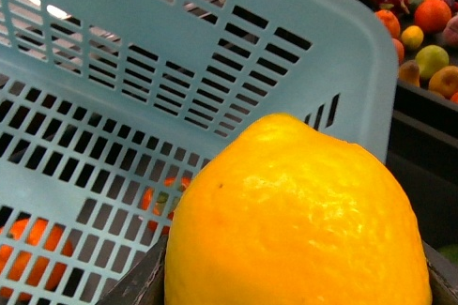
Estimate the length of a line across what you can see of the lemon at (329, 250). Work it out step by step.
Actual size: about 5.2 cm
Opposite edges: (167, 250), (422, 250)
Size in pixels = 422 - 167 = 255 px
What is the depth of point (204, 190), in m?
0.074
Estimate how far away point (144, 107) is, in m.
0.342
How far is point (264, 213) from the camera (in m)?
0.068
